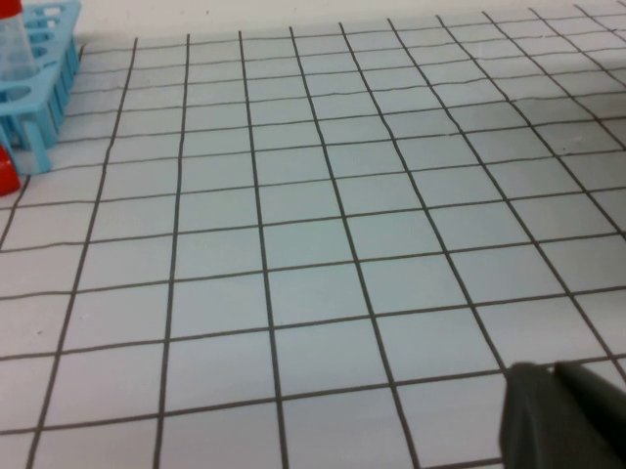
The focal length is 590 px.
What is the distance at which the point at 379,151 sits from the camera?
397 mm

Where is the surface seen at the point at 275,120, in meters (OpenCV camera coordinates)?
(-0.022, -0.089, 0.431)

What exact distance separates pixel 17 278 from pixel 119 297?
5.8 centimetres

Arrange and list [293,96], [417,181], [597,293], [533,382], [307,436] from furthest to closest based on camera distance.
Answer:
[293,96]
[417,181]
[597,293]
[307,436]
[533,382]

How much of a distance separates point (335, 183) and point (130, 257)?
0.435 ft

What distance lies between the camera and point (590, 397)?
9.5cm

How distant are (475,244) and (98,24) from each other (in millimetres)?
413

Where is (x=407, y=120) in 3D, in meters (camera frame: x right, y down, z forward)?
(0.074, -0.088, 0.428)

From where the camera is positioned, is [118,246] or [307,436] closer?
[307,436]

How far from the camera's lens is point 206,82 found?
1.571 ft

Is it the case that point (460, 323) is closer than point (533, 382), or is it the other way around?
point (533, 382)

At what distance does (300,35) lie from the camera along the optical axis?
547 mm

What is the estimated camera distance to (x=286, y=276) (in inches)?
12.10

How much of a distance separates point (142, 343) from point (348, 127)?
223 millimetres

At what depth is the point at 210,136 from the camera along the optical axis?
16.37 inches

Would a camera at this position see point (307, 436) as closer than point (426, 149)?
Yes

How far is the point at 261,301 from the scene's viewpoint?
0.965 ft

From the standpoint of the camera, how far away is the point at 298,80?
18.87 inches

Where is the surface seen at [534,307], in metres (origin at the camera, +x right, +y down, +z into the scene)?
(0.111, 0.032, 0.289)

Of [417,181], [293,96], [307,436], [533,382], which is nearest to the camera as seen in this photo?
[533,382]

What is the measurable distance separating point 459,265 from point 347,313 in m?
0.069

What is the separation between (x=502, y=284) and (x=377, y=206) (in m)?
0.088

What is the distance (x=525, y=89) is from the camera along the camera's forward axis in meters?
0.461
